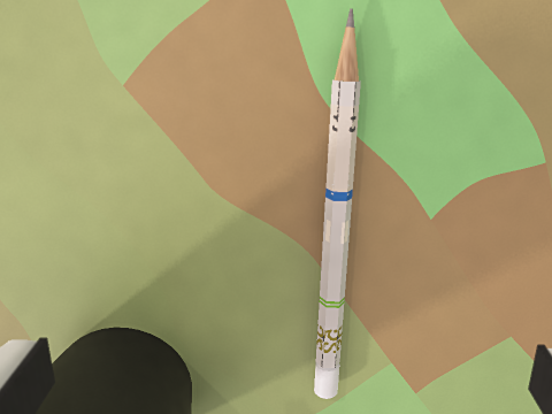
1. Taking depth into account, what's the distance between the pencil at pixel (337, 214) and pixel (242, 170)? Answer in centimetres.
3.7
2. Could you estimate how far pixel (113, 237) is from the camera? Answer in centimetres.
19.7
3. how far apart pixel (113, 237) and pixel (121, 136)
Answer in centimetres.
3.8
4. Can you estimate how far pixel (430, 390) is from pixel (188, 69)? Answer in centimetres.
15.5
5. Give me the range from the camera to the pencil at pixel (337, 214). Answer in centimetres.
18.4
